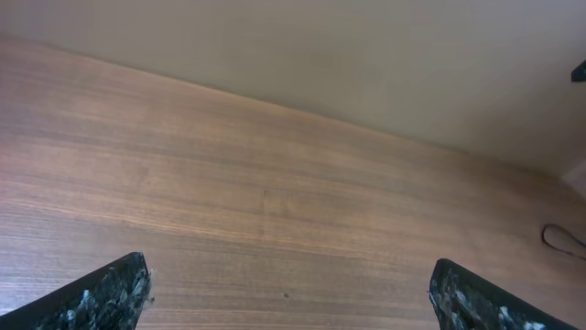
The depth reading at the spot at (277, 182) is 18.6 in.
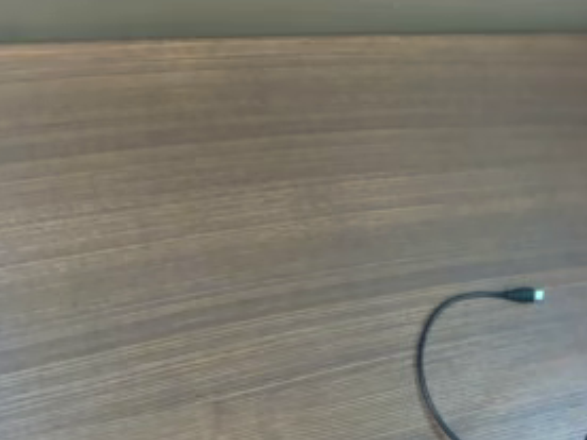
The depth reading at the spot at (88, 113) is 19.3 in.
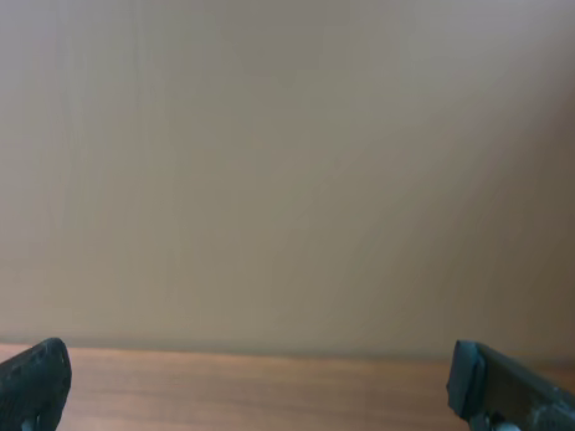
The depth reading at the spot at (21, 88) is 20.1 in.
